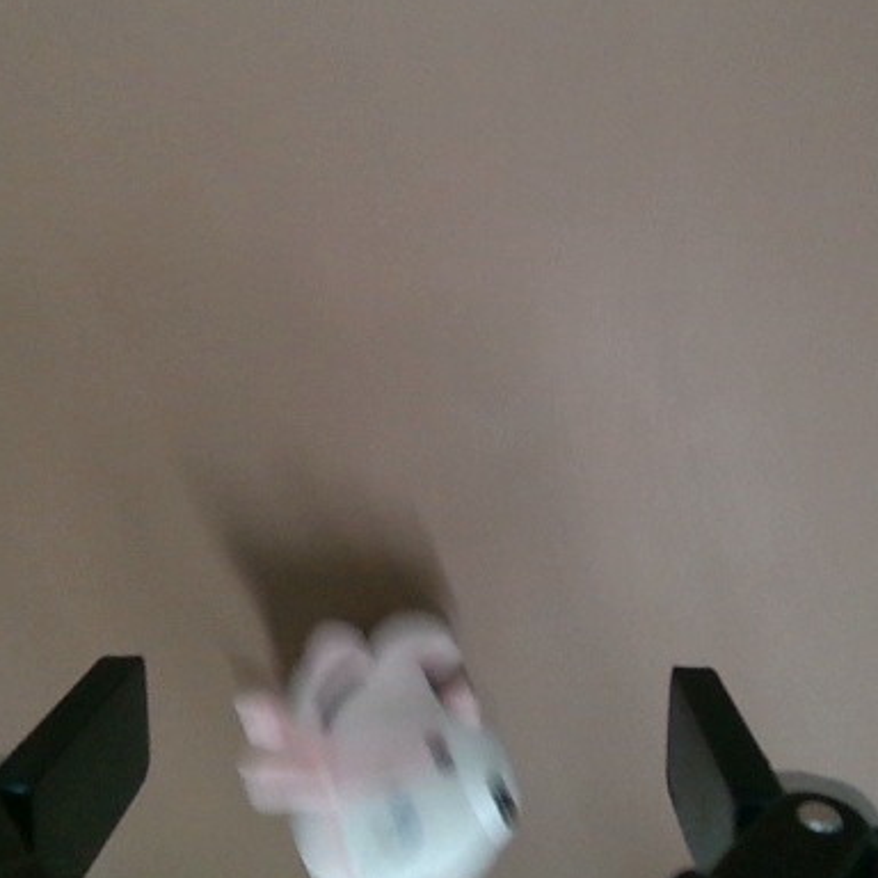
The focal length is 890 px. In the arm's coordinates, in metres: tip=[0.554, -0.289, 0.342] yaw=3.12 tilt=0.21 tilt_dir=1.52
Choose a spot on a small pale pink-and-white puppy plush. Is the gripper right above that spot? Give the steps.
Small pale pink-and-white puppy plush: at (382, 764)
Where the gripper would land: (448, 319)
Gap right in the picture: about -0.036 m
Gap up in the picture: about -0.212 m
Picture right, in the arm's axes = (cos(yaw), sin(yaw)) = (cos(3.12), sin(3.12)) = (-1.000, 0.022)
Picture up, in the arm's axes = (-sin(yaw), cos(yaw)) = (-0.022, -1.000)
Move = gap right * picture right + gap up * picture up = -0.036 * (-1.000, 0.022) + (-0.212) * (-0.022, -1.000) = (0.041, 0.211) m
New position = tip + move = (0.554, -0.289) + (0.041, 0.211) = (0.595, -0.078) m
Length of the move = sqrt(0.041^2 + 0.211^2) = 0.215 m
Lined up (within 0.02 m)? 0.215 >= 0.02, so no
